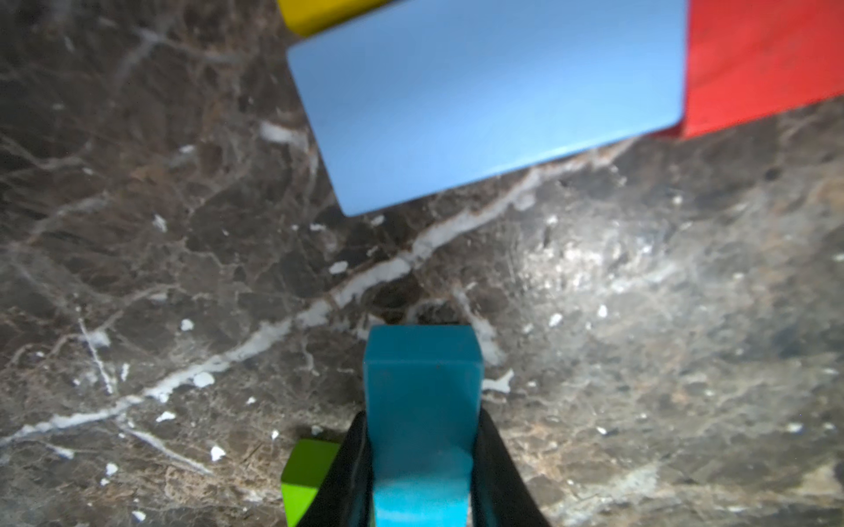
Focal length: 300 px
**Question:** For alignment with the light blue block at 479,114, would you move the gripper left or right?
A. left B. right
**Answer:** B.

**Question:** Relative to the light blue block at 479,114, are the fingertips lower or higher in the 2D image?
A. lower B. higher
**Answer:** A.

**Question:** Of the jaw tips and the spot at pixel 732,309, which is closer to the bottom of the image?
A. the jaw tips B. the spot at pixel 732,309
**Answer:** A.

